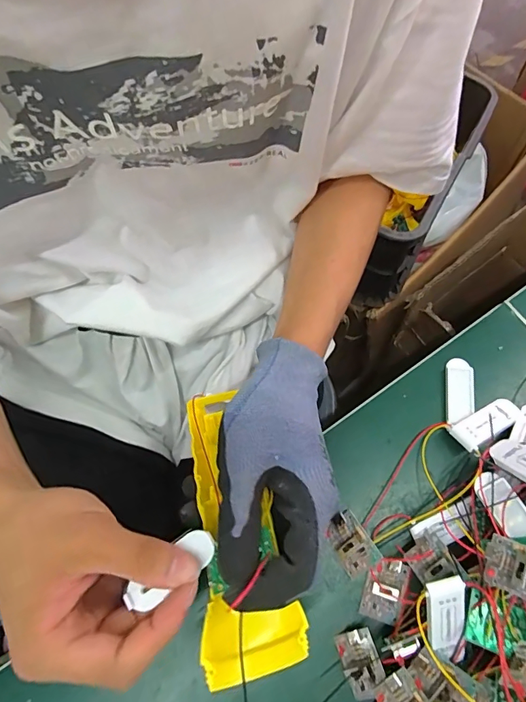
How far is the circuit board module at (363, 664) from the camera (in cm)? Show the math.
Opposite edges: (345, 631), (372, 701)
True size ≈ 4.4 cm
Size in the image = sqrt((372 - 345)^2 + (701 - 631)^2) = 75 px
Focal length ≈ 420 px
Depth = focal length * true size / size in the image = 420 * 4.4 / 75 = 24.6 cm
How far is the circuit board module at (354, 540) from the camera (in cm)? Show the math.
Opposite edges: (334, 517), (368, 571)
True size ≈ 4.1 cm
Size in the image = sqrt((368 - 334)^2 + (571 - 517)^2) = 64 px
Depth = focal length * true size / size in the image = 420 * 4.1 / 64 = 26.9 cm
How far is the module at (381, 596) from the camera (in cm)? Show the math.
Opposite edges: (394, 559), (377, 622)
True size ≈ 4.1 cm
Size in the image = sqrt((394 - 377)^2 + (622 - 559)^2) = 65 px
Depth = focal length * true size / size in the image = 420 * 4.1 / 65 = 26.5 cm
